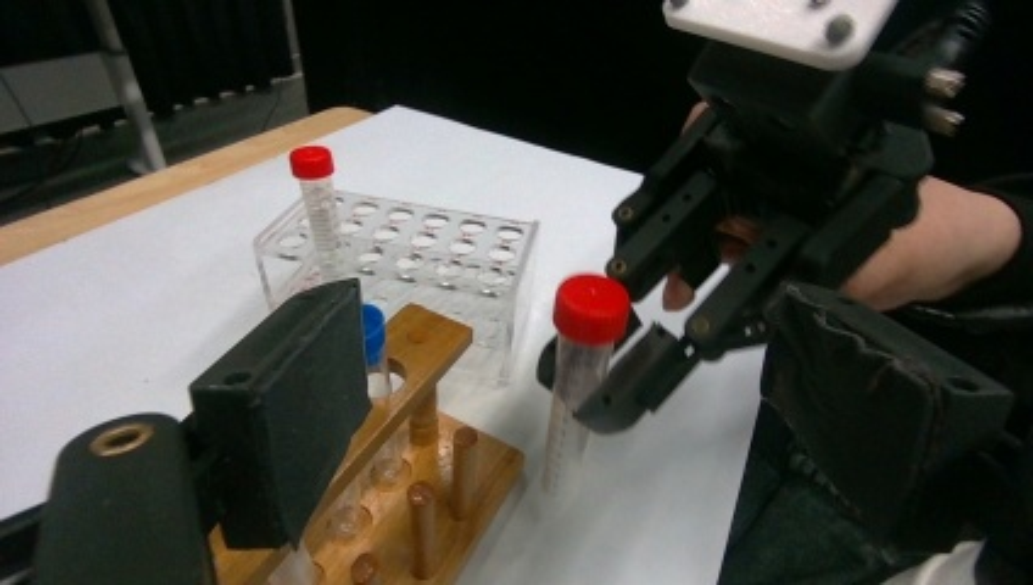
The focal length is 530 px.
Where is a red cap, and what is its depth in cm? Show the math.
Location: (593, 303)
Endpoints: (554, 310), (629, 310)
Apparent span = 629 - 554 = 75 px
Actual span ~ 2.1 cm
Distance = focal length * actual span / apparent span = 530 * 2.1 / 75 = 14.8 cm
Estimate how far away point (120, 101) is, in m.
1.564
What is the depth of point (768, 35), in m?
0.132
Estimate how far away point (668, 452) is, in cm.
29.6
